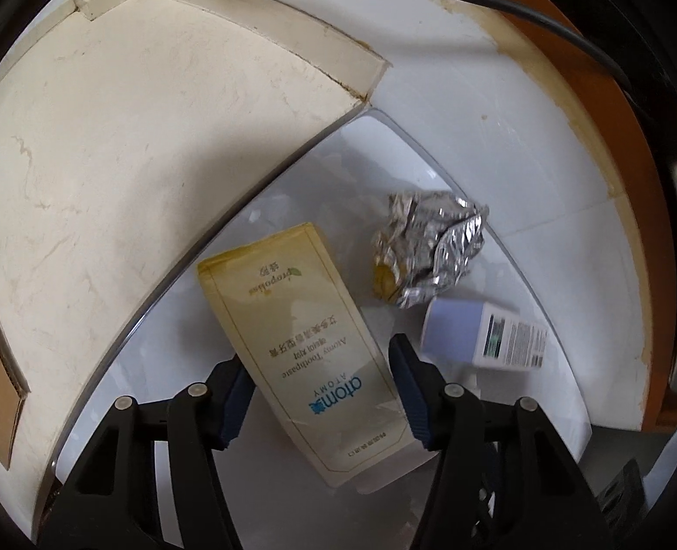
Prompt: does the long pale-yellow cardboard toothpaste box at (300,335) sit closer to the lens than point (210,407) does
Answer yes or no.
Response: no

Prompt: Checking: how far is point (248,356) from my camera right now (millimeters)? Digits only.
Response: 93

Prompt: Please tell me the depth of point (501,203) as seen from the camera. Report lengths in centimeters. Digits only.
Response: 17.5

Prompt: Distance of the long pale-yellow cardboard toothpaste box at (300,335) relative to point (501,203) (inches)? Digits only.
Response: 6.9

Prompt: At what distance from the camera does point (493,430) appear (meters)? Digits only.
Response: 0.065

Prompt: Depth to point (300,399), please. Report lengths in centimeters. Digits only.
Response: 9.6

